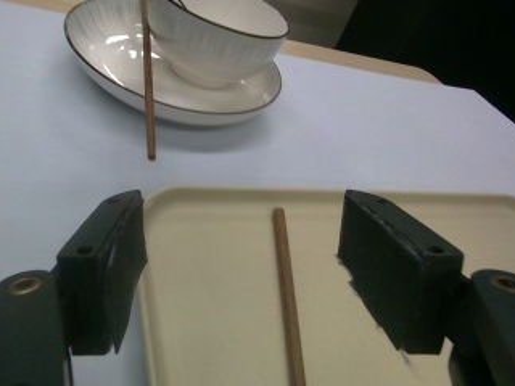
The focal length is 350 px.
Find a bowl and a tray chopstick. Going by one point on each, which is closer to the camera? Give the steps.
Bowl: at (219, 36), depth ≈ 23.9 cm
Tray chopstick: at (293, 341), depth ≈ 17.2 cm
Comparison: 17.2 < 23.9
Closer to the camera: tray chopstick
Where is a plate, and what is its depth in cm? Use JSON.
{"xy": [103, 34], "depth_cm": 30.4}
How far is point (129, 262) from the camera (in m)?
0.086
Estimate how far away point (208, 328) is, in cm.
16.5
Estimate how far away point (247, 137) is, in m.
0.284
